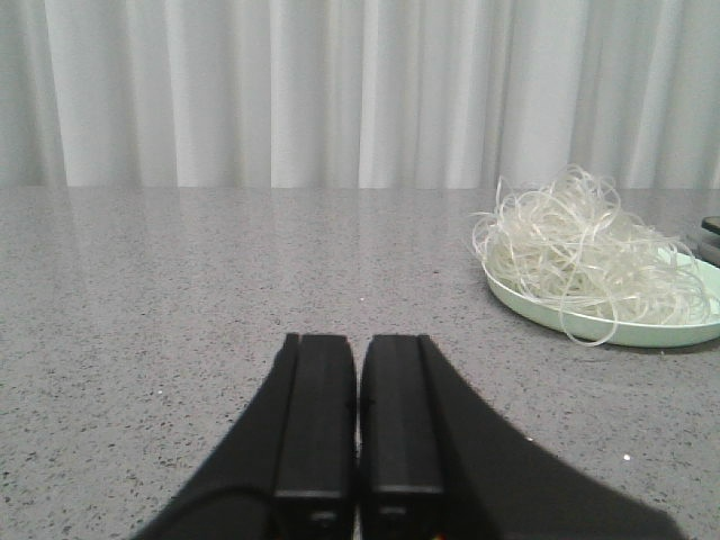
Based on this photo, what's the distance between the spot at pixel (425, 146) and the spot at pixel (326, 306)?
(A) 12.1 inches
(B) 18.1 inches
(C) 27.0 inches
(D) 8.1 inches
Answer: (B) 18.1 inches
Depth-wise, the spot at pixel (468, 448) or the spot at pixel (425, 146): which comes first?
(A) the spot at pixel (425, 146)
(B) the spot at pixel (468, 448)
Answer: (B) the spot at pixel (468, 448)
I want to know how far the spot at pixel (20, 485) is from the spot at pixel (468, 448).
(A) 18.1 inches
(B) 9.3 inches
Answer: (B) 9.3 inches
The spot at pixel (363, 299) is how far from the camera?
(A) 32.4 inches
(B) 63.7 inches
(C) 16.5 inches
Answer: (C) 16.5 inches
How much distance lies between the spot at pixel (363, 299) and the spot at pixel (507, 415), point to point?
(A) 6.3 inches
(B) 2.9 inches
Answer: (A) 6.3 inches
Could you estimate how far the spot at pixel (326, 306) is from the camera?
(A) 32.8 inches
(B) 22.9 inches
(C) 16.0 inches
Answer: (C) 16.0 inches
